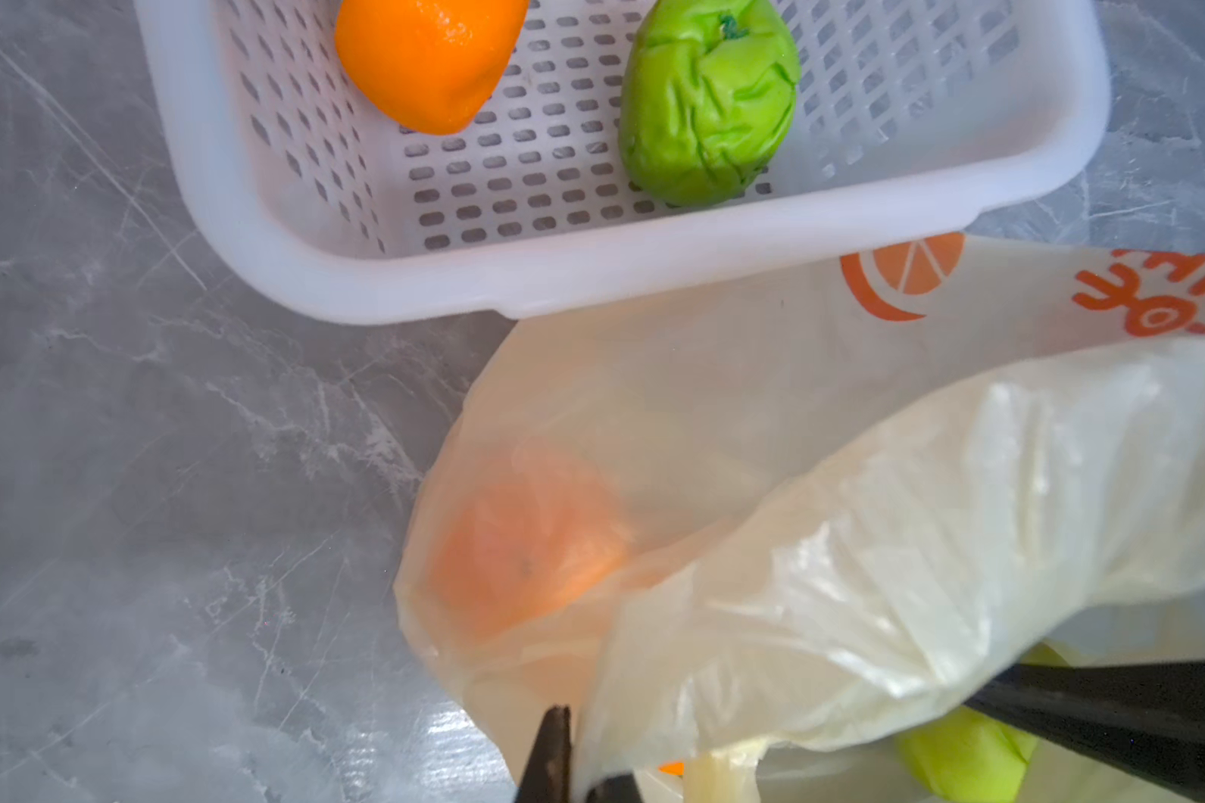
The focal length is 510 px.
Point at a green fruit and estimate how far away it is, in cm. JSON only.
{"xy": [710, 89], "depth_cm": 17.7}
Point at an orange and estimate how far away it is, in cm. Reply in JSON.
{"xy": [422, 51], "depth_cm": 16.9}
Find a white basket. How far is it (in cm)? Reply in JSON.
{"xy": [371, 222], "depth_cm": 19.2}
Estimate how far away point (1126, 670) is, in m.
0.098
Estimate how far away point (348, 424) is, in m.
0.210
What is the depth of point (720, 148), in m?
0.190
